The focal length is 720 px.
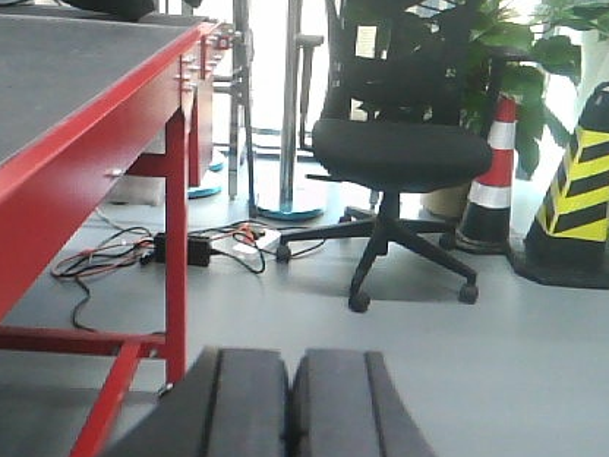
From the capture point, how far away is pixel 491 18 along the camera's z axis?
96.48 inches

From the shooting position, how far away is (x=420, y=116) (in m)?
2.449

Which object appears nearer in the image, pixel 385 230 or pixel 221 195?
pixel 385 230

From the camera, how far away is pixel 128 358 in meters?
1.536

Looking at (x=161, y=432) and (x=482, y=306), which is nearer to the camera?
(x=161, y=432)

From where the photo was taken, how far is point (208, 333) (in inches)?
74.05

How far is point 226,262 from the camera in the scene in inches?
91.52

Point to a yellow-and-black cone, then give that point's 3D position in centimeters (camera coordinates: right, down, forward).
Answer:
(578, 188), at (86.6, -12.7, 233.6)

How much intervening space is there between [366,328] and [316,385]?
1.901m

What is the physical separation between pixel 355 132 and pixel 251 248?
1.842 feet

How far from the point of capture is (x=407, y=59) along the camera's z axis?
235.9cm

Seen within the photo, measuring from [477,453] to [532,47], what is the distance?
148.7 centimetres

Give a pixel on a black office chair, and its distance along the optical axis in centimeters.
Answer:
(398, 145), 203.6 centimeters

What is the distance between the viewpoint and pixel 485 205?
2.572 metres

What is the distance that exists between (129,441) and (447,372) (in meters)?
1.773

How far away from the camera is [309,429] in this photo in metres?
0.094

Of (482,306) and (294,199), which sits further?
(294,199)

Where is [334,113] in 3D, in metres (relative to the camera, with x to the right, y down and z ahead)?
(0.099, -0.382, 2.410)

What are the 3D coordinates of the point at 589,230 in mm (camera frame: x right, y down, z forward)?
(914, 7, 2377)
